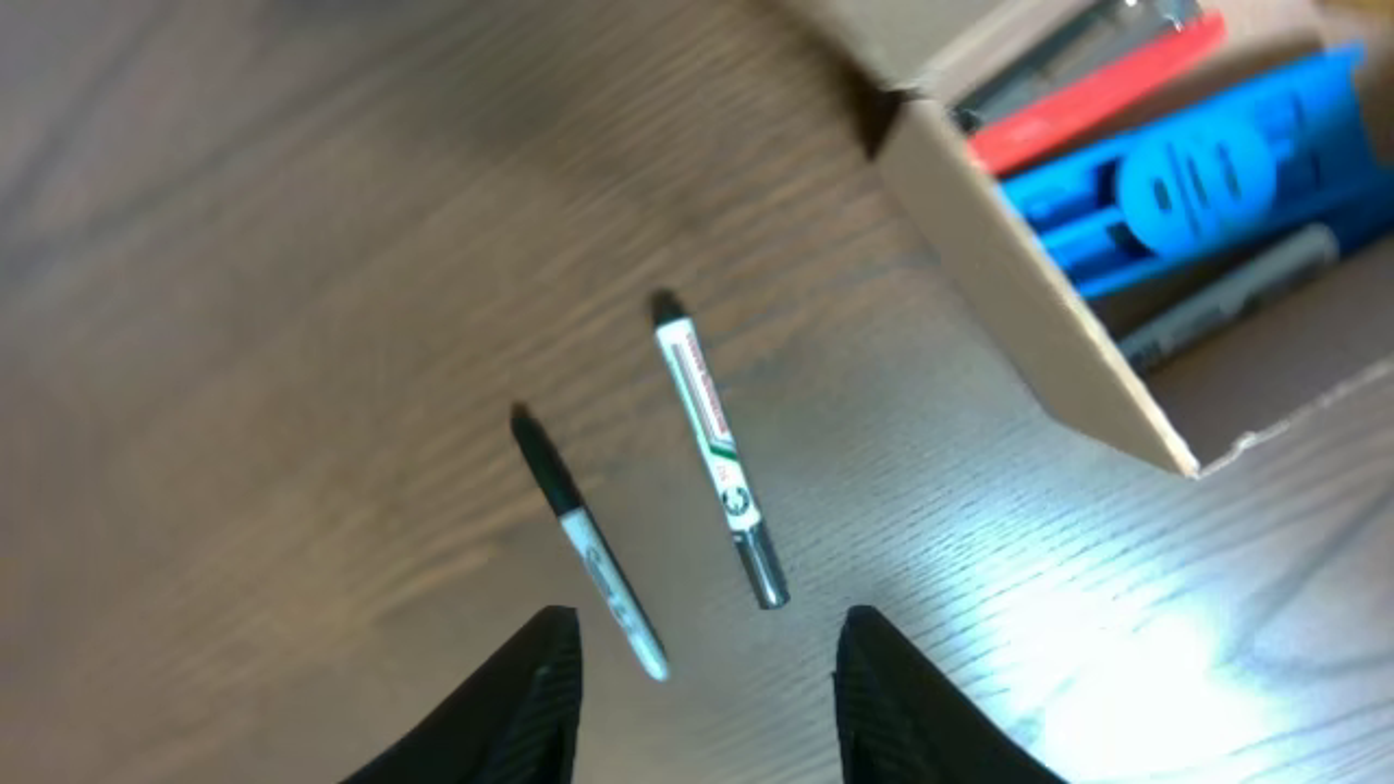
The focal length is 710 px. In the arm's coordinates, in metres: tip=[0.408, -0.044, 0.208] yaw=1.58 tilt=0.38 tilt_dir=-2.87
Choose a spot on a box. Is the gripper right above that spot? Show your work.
Box: at (1057, 336)
Where the gripper would land: (750, 426)
Offset right in the picture: about 0.098 m
Offset up in the picture: about 0.042 m
Picture right, in the arm's axes = (cos(yaw), sin(yaw)) = (cos(1.58), sin(1.58)) = (-0.009, 1.000)
Picture up, in the arm's axes = (-sin(yaw), cos(yaw)) = (-1.000, -0.009)
Move = offset right * picture right + offset up * picture up = 0.098 * (-0.009, 1.000) + 0.042 * (-1.000, -0.009) = (-0.043, 0.098) m
Goal = tip + move = (0.408, -0.044) + (-0.043, 0.098) = (0.365, 0.054) m
Length of the move = sqrt((-0.043)^2 + 0.098^2) = 0.107 m
Lined up (within 0.02 m)? 0.107 >= 0.02, so no
